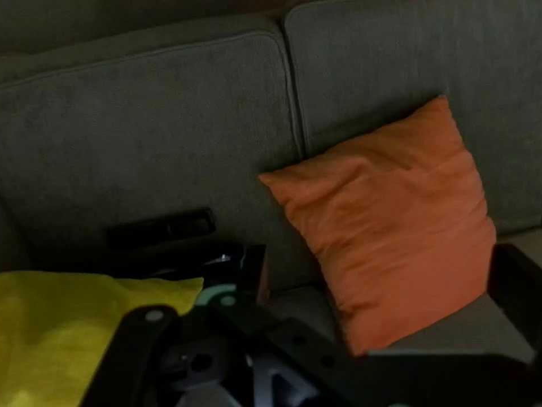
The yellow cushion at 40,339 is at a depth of 0.58 m.
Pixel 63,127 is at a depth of 0.73 m.
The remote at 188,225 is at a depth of 0.82 m.
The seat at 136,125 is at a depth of 0.73 m.
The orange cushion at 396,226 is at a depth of 0.77 m.
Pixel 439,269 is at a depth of 0.81 m.
